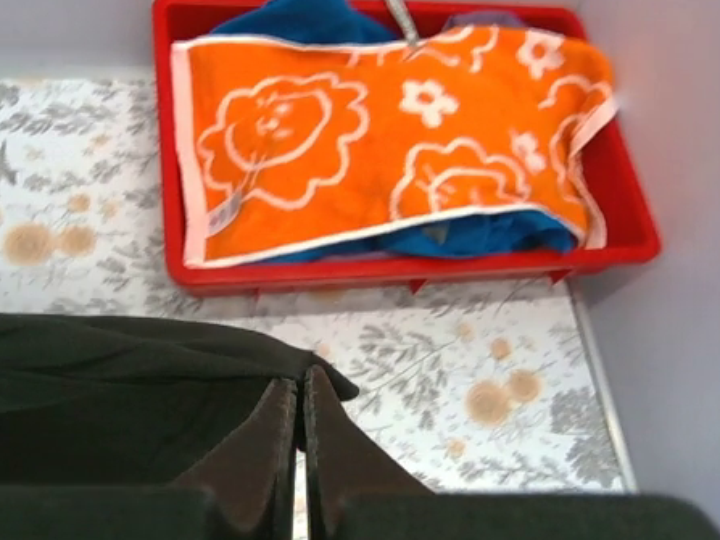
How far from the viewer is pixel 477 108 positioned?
574mm

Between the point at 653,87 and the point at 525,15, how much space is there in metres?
0.156

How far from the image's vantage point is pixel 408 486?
81mm

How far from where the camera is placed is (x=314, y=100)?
55.0cm

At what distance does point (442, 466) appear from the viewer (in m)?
0.538

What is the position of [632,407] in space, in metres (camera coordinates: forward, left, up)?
(0.624, -0.261, -0.132)

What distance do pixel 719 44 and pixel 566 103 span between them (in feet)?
0.494

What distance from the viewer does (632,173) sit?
0.620 m

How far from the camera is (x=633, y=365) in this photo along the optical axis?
0.625m

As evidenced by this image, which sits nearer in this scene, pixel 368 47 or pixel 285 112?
pixel 285 112

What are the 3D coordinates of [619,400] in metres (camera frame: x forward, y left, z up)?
(0.643, -0.256, -0.130)

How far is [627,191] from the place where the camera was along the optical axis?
0.616m

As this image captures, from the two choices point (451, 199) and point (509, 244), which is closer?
point (451, 199)

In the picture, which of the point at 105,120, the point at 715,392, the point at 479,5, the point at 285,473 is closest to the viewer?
the point at 285,473

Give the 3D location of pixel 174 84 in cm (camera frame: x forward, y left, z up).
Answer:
(55.7, 16.5, 16.5)

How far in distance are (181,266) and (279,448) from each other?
15.78 inches

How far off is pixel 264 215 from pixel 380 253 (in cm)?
10.3

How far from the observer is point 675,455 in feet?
1.891

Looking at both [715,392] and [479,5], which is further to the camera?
[479,5]

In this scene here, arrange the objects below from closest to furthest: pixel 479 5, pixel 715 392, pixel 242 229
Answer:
1. pixel 242 229
2. pixel 715 392
3. pixel 479 5

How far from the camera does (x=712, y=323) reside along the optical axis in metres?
0.542

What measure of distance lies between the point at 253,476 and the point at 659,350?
591mm

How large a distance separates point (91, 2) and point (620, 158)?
0.517m
